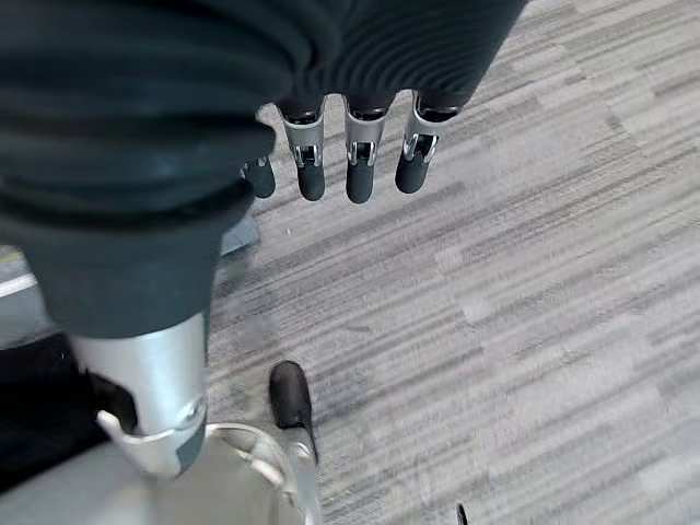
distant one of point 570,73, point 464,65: Point 570,73
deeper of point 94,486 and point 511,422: Point 511,422
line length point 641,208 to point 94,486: 35 in
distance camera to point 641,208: 26 in
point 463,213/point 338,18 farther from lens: Point 463,213
